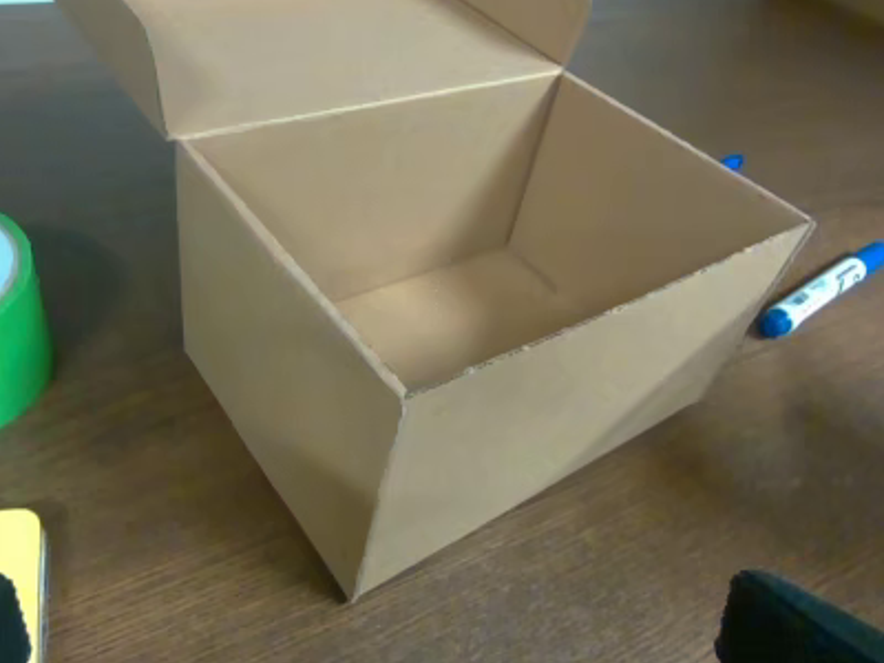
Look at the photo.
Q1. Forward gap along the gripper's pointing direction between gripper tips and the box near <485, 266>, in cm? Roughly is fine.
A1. 29cm

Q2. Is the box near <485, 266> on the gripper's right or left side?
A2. right

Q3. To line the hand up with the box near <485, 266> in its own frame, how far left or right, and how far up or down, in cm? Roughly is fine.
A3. 5cm right, then 5cm down

